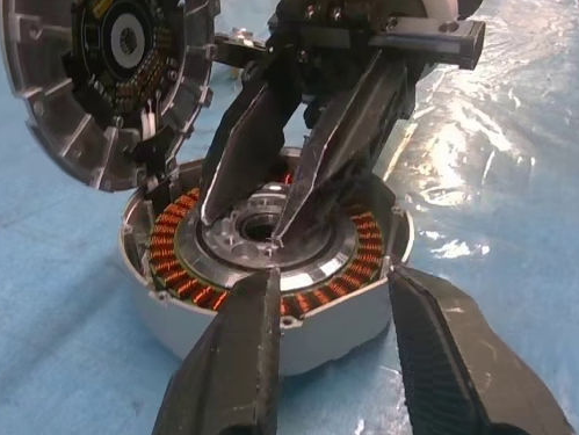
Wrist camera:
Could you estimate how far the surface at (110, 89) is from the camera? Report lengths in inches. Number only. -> 5.6
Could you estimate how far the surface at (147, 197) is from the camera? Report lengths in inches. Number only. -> 6.4
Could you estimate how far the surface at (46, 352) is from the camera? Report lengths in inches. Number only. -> 5.7
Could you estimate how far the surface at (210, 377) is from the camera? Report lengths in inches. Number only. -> 2.5
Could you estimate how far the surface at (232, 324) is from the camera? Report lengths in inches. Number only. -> 2.9
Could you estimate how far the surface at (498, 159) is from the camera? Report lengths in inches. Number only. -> 10.3
